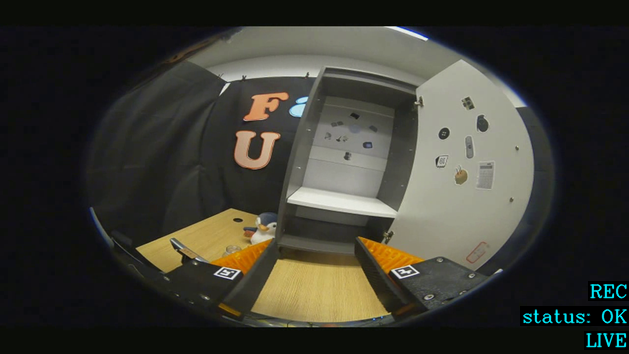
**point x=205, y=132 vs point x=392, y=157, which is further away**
point x=205, y=132

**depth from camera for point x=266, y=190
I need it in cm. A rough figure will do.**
99 centimetres

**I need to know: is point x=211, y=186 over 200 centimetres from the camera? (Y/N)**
N

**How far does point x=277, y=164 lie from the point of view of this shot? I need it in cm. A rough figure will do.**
97 centimetres

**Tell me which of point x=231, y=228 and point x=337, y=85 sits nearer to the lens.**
point x=337, y=85

